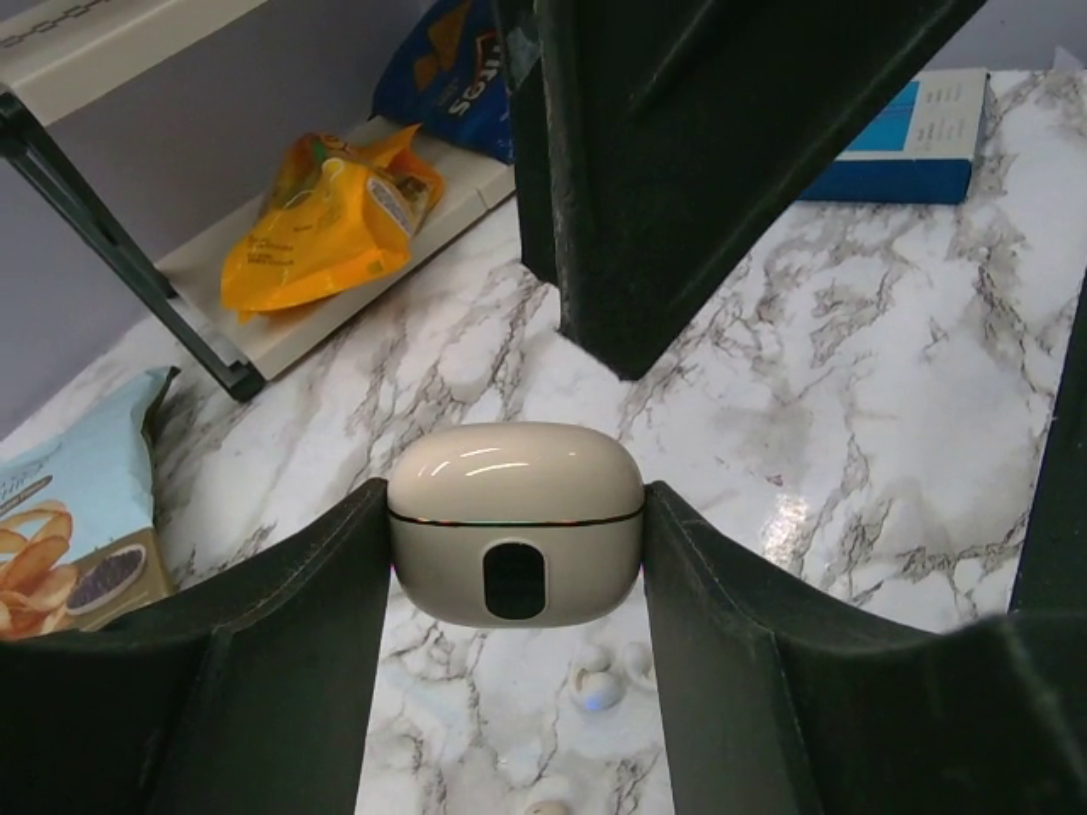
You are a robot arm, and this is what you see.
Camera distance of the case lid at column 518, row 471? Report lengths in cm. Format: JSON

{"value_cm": 12.8}

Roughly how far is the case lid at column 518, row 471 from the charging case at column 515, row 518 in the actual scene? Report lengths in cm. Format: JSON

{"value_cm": 0.9}

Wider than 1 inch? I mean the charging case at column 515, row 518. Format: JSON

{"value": true}

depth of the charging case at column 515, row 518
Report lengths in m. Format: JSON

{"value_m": 0.128}

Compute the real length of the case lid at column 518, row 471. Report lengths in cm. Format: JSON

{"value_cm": 4.9}

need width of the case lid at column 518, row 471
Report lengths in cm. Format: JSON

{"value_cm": 2.0}

